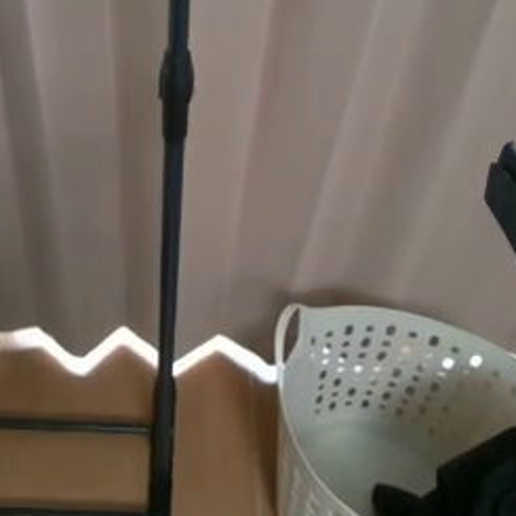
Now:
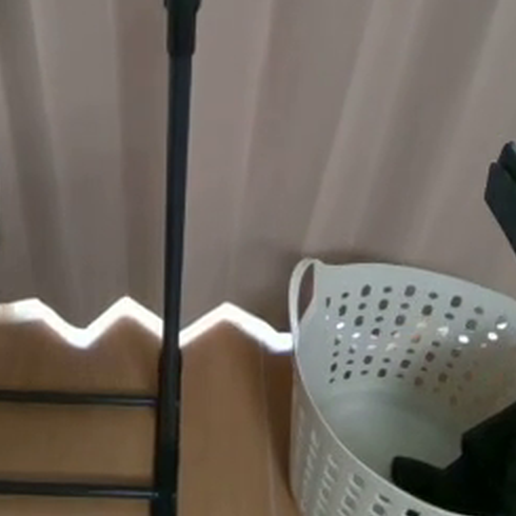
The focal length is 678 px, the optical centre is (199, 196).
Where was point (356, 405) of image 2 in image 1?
[341, 433]
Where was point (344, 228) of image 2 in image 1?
[331, 268]
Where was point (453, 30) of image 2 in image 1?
[430, 92]
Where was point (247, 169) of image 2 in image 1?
[236, 214]
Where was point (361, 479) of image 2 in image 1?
[339, 514]
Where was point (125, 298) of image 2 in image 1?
[122, 328]
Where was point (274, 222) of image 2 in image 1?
[263, 261]
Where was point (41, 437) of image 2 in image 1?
[40, 464]
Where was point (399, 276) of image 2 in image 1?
[380, 317]
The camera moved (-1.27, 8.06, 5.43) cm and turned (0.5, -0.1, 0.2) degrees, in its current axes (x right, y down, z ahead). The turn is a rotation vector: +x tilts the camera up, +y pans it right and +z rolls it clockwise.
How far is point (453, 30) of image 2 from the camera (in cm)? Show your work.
Same point in image 1: (430, 92)
Lens distortion: small
Corrected for the turn = (430, 92) rotated by (-0.5, 0.1, -0.2) degrees = (431, 97)
Parallax in y = 97 − 30 = 67 px
Pixels from centre = 97 − 196 = -99 px
Depth = (focal length × move down − pixels from centre × move ahead) / parallax = (678 × 8.06 − (-99) × 5.43) / 67 = (5464.68 − (-537.57)) / 67 = 6002.25 / 67 = 89.6 cm
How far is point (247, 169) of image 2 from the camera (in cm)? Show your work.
Same point in image 1: (236, 214)
Lens distortion: small
Corrected for the turn = (236, 214) rotated by (-0.5, 0.1, -0.2) degrees = (237, 220)
Parallax in y = 220 − 169 = 51 px
Pixels from centre = 220 − 196 = 24 px
Depth = (focal length × move down − pixels from centre × move ahead) / parallax = (678 × 8.06 − 24 × 5.43) / 51 = (5464.68 − 130.32) / 51 = 5334.36 / 51 = 104.6 cm
